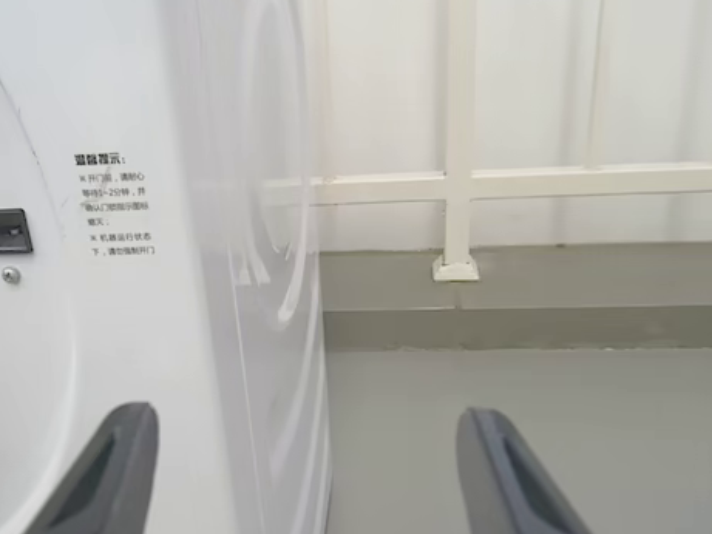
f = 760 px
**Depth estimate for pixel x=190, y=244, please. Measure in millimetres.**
315 millimetres.

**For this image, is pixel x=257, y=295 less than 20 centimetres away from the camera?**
No.

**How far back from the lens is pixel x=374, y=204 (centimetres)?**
115.5 centimetres.

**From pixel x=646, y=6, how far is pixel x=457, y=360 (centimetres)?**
51.8 centimetres.

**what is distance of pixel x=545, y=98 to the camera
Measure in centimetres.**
106.4 centimetres.

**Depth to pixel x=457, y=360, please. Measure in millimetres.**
1069 millimetres.

